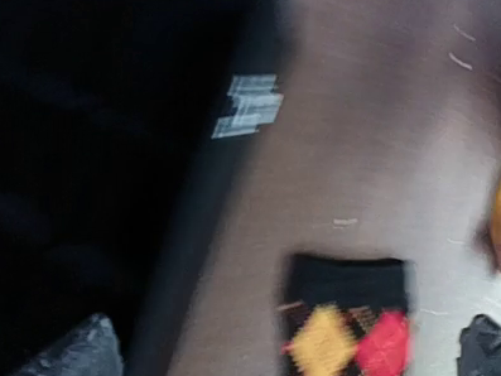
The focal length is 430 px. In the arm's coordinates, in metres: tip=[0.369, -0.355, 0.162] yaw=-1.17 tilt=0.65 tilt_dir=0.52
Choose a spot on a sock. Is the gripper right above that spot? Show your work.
Sock: at (345, 308)
Where the gripper would land: (313, 271)
Offset right in the image ≈ 0.019 m
Offset up in the image ≈ -0.022 m
Image right, in the arm's axes = (cos(yaw), sin(yaw)) = (cos(-1.17), sin(-1.17)) = (0.390, -0.921)
Image up, in the arm's axes = (-sin(yaw), cos(yaw)) = (0.921, 0.390)
Move = offset right · image right + offset up · image up = 0.019 · (0.390, -0.921) + (-0.022) · (0.921, 0.390) = (-0.013, -0.026) m
New position = tip + move = (0.369, -0.355) + (-0.013, -0.026) = (0.356, -0.381) m
Distance to move = √((-0.013)² + (-0.026)²) = 0.029 m
Lined up (within 0.02 m)? 0.029 ≥ 0.02, so no
